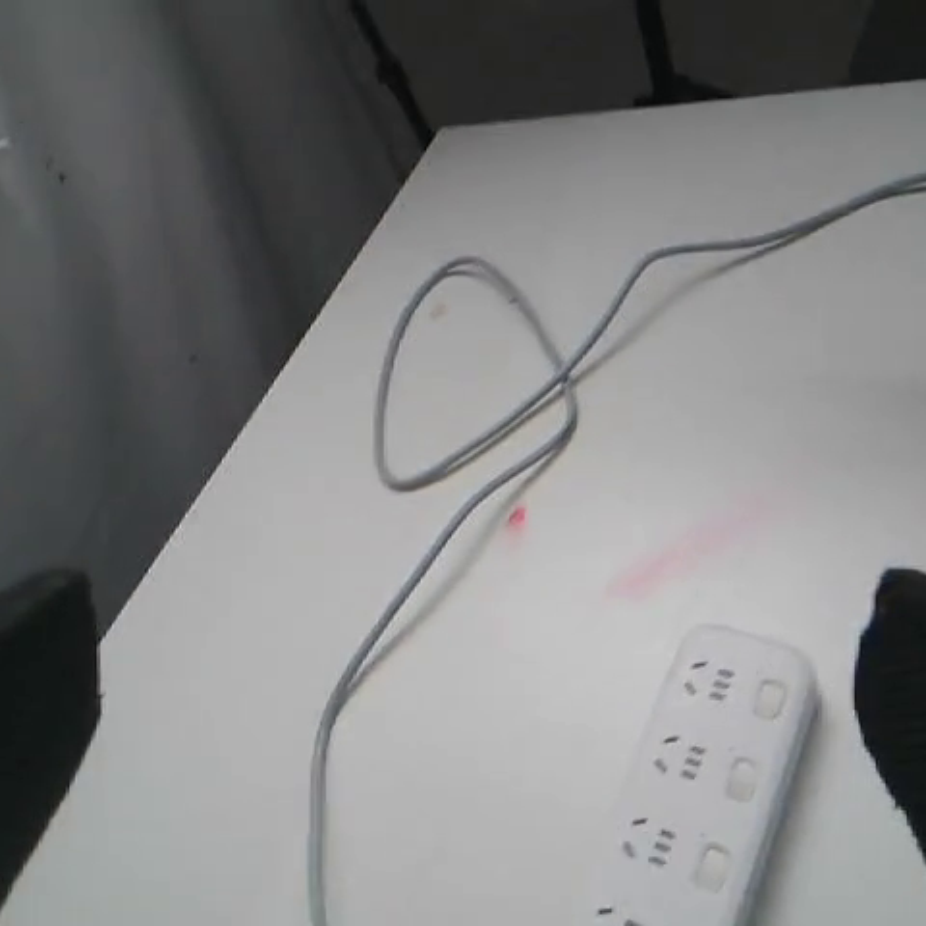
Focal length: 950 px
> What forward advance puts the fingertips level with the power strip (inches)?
I'd say 10.3 inches.
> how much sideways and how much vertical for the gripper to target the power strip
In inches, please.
Shift 4.1 inches right and 10.3 inches down.
